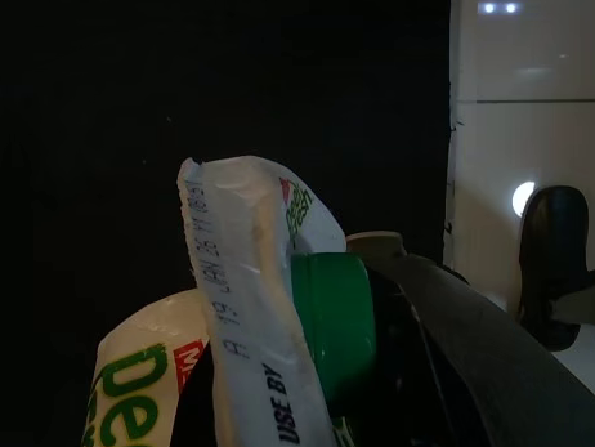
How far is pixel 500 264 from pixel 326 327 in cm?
57.5

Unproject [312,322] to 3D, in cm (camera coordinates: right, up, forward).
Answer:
(0.2, -1.5, 7.8)

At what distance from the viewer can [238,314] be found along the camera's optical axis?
70 mm

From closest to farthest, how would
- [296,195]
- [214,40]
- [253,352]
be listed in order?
1. [253,352]
2. [296,195]
3. [214,40]

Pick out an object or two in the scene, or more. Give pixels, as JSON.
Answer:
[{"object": "milk carton", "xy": [256, 347]}]

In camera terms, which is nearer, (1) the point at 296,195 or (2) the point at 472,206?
(1) the point at 296,195

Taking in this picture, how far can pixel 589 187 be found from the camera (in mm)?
613

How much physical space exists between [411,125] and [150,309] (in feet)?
1.559

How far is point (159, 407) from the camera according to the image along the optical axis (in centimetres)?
11.5

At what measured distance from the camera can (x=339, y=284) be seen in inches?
3.30

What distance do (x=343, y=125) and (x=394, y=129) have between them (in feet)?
0.186

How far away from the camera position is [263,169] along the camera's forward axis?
93 millimetres

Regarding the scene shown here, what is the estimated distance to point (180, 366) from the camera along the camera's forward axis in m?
0.115

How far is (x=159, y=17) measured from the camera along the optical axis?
1.775 ft

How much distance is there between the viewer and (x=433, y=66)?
56.5 centimetres

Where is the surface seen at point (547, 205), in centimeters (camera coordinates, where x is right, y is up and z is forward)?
(28.6, 2.0, 59.1)

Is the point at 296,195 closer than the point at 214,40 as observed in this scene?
Yes

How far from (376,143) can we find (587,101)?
10.35 inches
